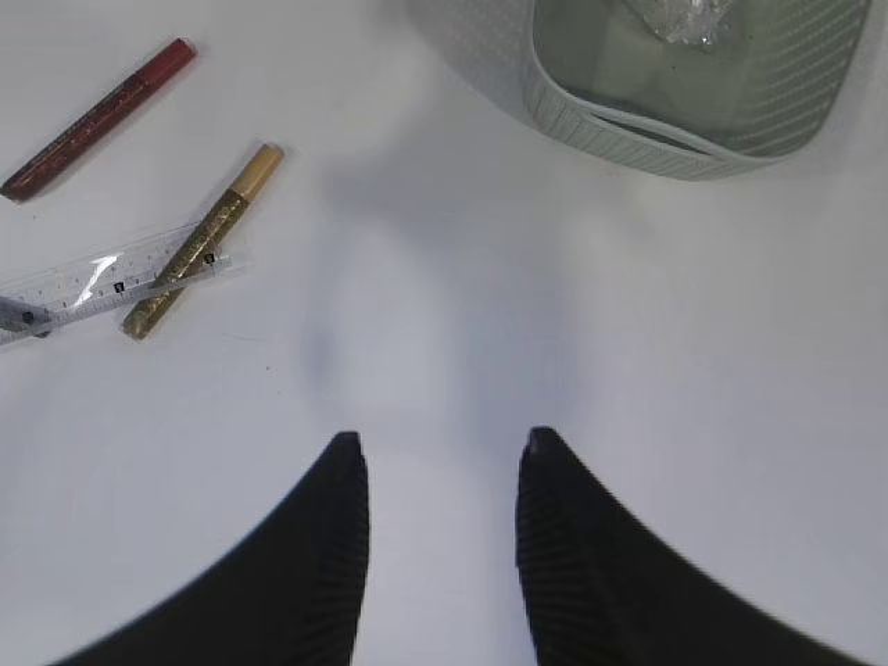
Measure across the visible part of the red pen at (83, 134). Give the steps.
Real span ≈ 13.0 cm
Opposite edges: (9, 197), (189, 44)
Apparent span = √((189 - 9)² + (197 - 44)²) = 236 px
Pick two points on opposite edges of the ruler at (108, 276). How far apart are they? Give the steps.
Real span ≈ 3.3 cm
Opposite edges: (101, 253), (119, 307)
Apparent span = √((119 - 101)² + (307 - 253)²) = 57 px
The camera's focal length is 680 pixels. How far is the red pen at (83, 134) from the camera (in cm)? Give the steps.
Depth = focal length × real span / apparent span = 680 × 13.0 / 236 = 37.5 cm
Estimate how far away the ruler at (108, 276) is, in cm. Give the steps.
Depth = focal length × real span / apparent span = 680 × 3.3 / 57 = 39.4 cm
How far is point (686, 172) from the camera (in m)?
0.370
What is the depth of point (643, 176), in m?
0.403
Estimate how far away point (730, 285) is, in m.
0.400
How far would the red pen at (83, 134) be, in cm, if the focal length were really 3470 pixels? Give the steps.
Depth = focal length × real span / apparent span = 3470 × 13.0 / 236 = 191.1 cm
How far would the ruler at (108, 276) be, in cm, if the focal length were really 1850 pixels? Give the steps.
Depth = focal length × real span / apparent span = 1850 × 3.3 / 57 = 107.1 cm
